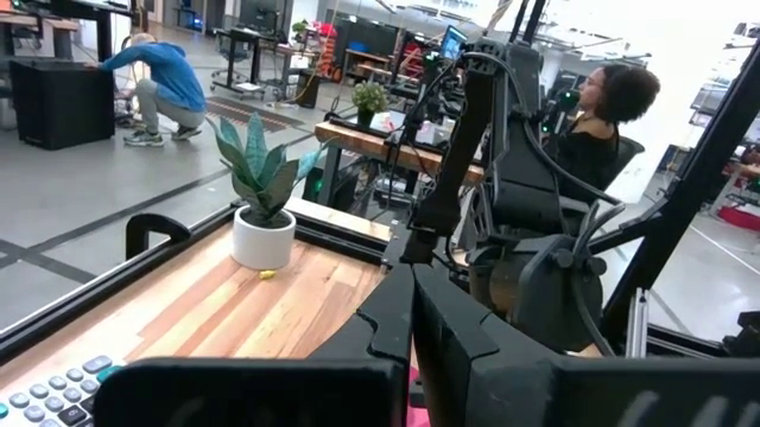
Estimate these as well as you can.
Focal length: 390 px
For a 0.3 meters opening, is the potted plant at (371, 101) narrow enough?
yes

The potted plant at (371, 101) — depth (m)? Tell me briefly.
Measured from the camera, the potted plant at (371, 101) is 1.96 meters away.

